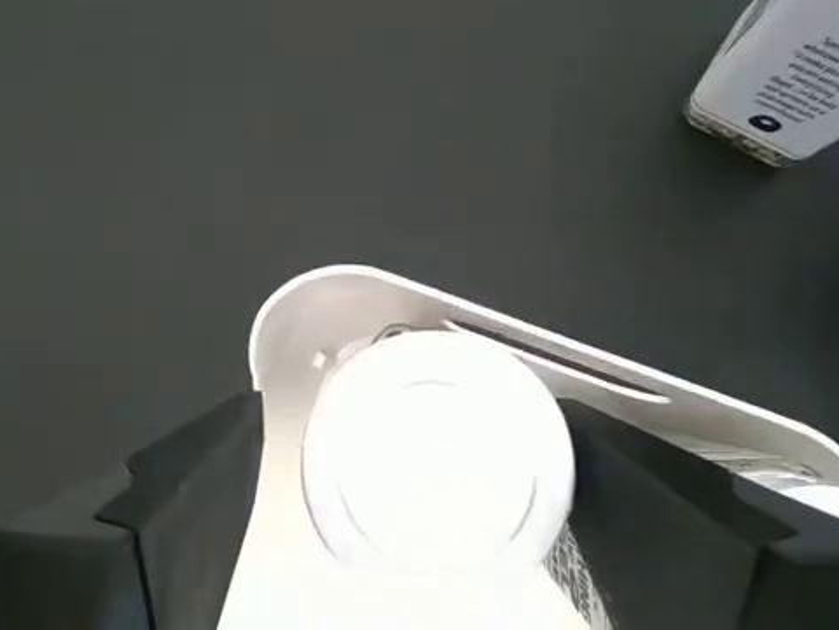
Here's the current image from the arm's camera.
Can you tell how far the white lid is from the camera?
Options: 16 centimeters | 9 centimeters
9 centimeters
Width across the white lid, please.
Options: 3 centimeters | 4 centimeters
4 centimeters
